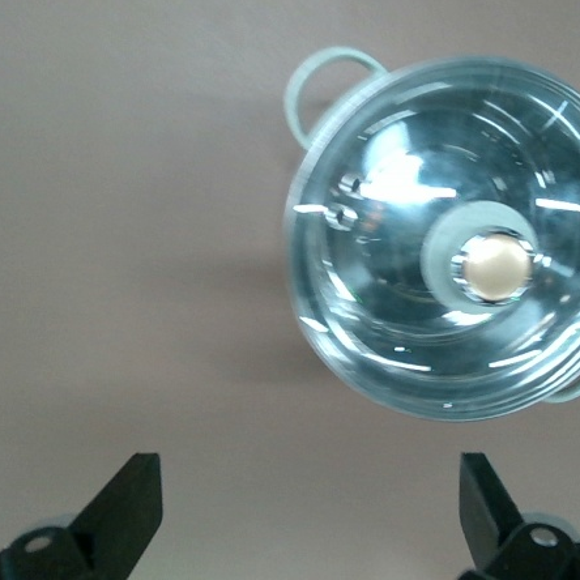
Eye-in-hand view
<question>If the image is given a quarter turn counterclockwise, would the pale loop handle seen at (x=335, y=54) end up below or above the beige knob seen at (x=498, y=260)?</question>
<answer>below</answer>
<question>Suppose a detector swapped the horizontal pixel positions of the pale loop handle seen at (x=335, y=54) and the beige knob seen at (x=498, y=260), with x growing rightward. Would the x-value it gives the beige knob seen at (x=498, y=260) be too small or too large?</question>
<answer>too small</answer>
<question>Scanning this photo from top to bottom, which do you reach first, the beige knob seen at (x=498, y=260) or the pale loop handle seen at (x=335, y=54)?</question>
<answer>the pale loop handle</answer>
